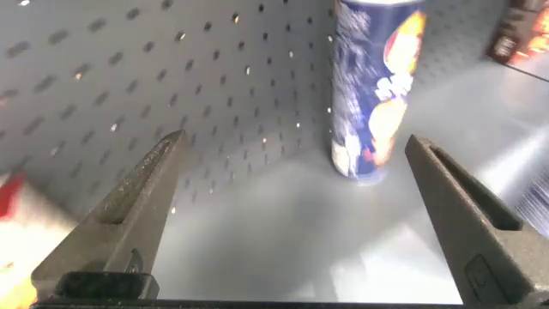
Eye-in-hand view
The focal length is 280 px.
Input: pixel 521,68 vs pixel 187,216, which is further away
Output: When pixel 521,68 and pixel 187,216 are compared by camera distance, the farther is pixel 521,68.
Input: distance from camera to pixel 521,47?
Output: Seen from the camera, pixel 521,47 lies at a depth of 454 millimetres.
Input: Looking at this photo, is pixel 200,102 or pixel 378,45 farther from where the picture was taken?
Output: Looking at pixel 200,102 and pixel 378,45, the one further back is pixel 200,102.
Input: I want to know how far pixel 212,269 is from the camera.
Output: The scene depth at pixel 212,269 is 273 millimetres.
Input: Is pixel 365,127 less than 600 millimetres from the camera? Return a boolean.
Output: True
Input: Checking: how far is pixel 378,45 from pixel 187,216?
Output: A straight line from pixel 378,45 to pixel 187,216 would be 260 millimetres long.
